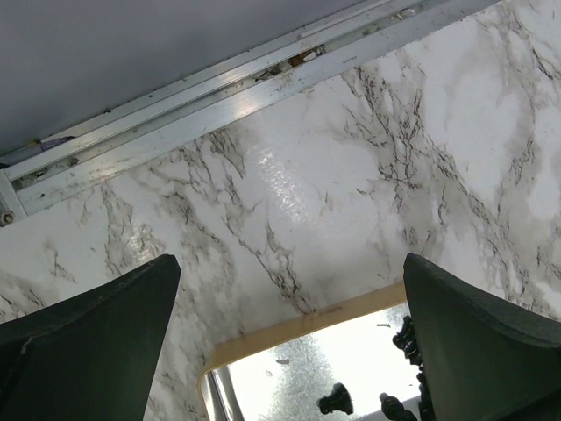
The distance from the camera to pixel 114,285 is 111 mm.
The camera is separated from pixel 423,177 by 293 mm.
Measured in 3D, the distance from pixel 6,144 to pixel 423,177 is 317 mm.
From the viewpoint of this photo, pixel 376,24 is 313 mm away.
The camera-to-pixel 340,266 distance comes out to 288 mm.
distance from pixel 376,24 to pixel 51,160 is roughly 281 mm
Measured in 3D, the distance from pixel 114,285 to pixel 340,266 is 202 mm.
